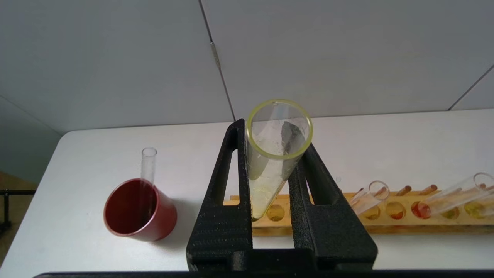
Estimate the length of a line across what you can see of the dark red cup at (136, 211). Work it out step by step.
Physical span ≈ 11.1 cm
Opposite edges: (108, 197), (172, 229)
Span in the image = √((172 - 108)² + (229 - 197)²) = 72 px
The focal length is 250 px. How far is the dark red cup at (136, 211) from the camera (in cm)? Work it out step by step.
Distance = focal length · physical span / span in the image = 250 · 11.1 / 72 = 38.5 cm
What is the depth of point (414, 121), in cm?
46.4
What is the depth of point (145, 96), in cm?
44.5
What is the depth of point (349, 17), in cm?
30.1
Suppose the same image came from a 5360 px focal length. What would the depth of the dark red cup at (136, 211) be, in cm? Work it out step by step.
Distance = focal length · physical span / span in the image = 5360 · 11.1 / 72 = 826.3 cm
